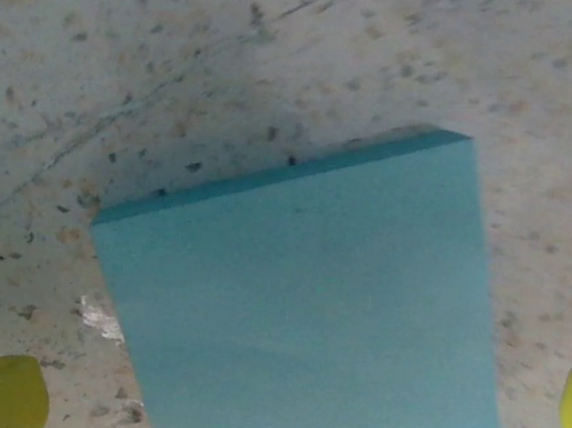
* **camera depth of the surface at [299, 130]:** 10.8 cm
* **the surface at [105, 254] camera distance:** 9.8 cm
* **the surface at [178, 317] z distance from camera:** 10.4 cm
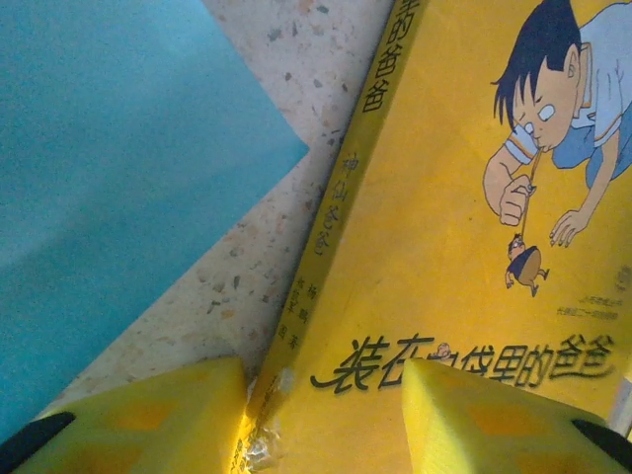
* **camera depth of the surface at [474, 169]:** 9.6 cm
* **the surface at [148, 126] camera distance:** 6.6 cm
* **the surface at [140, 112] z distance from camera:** 6.5 cm
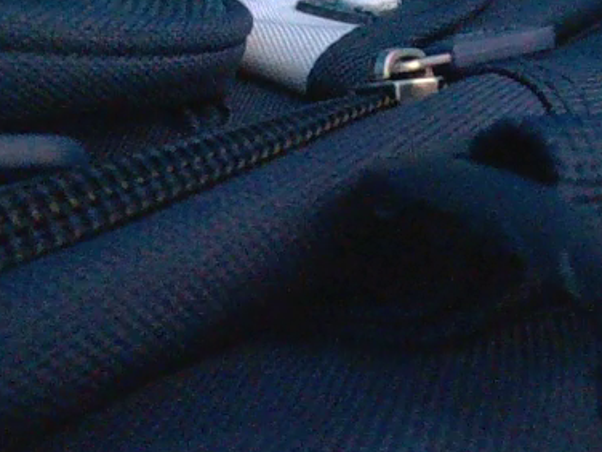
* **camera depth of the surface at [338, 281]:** 6.8 cm
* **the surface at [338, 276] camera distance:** 6.8 cm
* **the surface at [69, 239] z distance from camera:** 5.8 cm
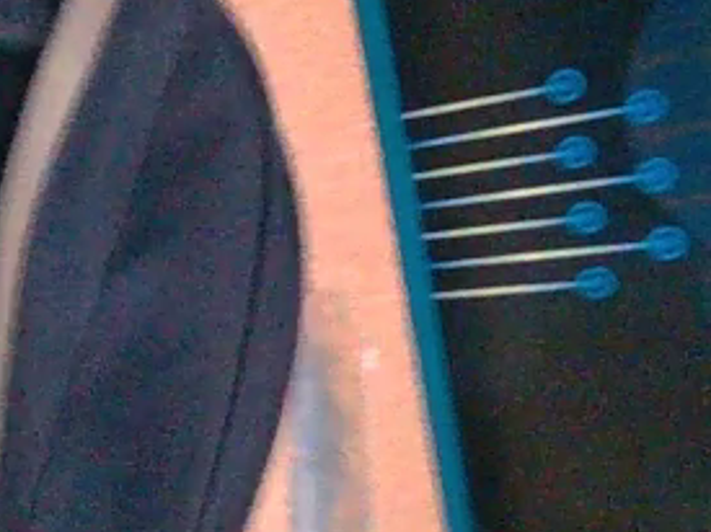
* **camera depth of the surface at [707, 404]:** 57.4 cm
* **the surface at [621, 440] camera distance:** 59.7 cm
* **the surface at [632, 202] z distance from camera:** 57.0 cm
